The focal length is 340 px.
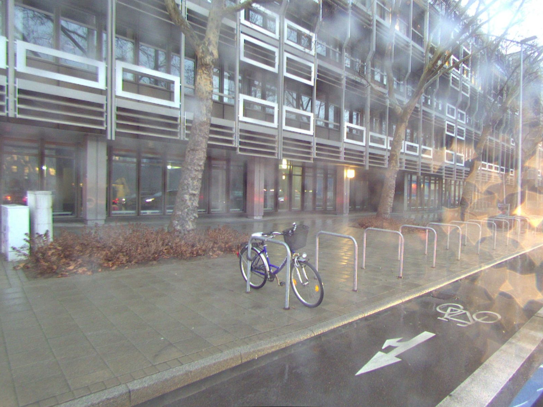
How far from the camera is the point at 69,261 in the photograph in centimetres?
641

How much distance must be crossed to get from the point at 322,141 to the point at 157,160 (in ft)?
32.4

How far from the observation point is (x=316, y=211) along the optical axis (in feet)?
75.3

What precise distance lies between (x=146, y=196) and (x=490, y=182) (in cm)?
4020

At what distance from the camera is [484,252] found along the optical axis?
9.54m

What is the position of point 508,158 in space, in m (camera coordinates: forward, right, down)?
(42.35, 30.38, -5.57)

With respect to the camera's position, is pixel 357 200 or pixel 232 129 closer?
pixel 232 129

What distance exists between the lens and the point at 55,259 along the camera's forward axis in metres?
6.54

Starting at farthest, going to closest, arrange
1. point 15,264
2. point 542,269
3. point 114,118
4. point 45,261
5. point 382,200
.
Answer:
1. point 382,200
2. point 114,118
3. point 542,269
4. point 15,264
5. point 45,261

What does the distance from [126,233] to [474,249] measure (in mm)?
9514

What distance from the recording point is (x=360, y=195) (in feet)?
98.0

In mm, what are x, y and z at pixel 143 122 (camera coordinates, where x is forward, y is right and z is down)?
(12747, -4794, -2929)

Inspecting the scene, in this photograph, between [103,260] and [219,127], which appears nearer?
[103,260]

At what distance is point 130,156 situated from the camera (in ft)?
59.9

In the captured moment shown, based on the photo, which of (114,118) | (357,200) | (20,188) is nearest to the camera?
(114,118)

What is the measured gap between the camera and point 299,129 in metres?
16.8

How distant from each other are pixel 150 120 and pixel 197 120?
519 cm

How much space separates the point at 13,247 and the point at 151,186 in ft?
69.5

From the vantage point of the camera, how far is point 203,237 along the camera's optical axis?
26.4 feet

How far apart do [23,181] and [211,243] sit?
9.54 meters

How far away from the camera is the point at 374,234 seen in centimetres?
1254

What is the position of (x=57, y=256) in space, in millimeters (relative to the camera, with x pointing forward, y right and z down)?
(5687, -3538, 838)
